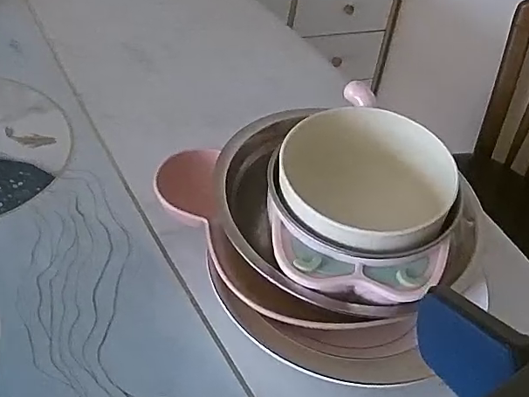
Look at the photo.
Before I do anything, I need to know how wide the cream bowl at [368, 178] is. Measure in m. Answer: 0.11
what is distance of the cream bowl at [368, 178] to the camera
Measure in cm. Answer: 39
